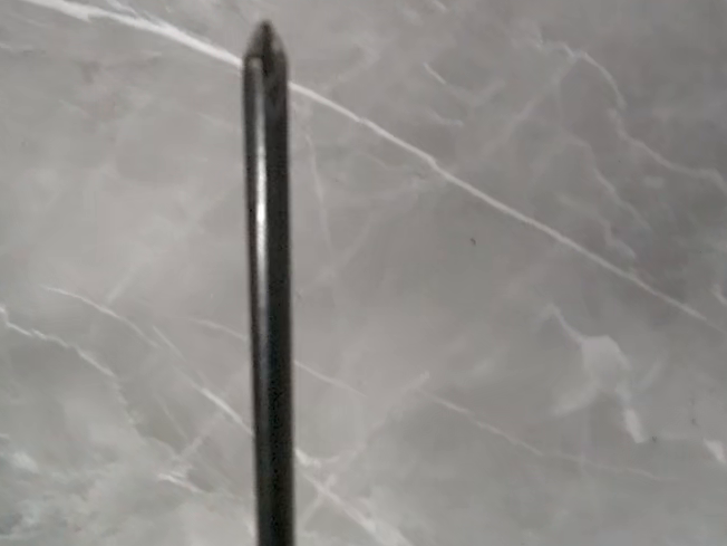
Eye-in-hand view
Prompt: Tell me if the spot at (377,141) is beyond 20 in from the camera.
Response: No.

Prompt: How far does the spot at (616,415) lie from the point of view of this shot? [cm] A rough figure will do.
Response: Around 20 cm.

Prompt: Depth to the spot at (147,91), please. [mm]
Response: Around 255 mm.

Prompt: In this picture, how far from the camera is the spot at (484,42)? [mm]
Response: Around 224 mm.

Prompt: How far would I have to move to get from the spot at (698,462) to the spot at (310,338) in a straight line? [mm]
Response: Around 103 mm.

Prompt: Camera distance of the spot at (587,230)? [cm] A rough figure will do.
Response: Around 21 cm.

